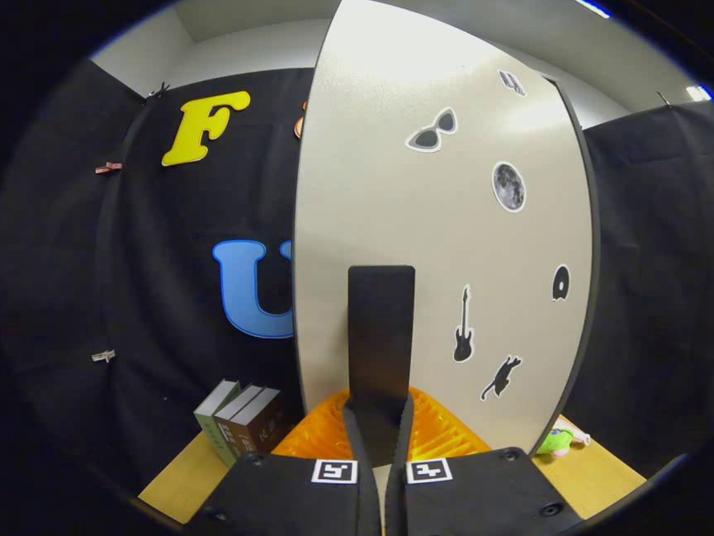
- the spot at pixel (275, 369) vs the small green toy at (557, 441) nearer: the small green toy at (557, 441)
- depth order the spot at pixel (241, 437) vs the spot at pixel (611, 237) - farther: the spot at pixel (611, 237)
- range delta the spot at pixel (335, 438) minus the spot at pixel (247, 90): -21 inches
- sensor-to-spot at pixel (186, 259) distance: 25 inches
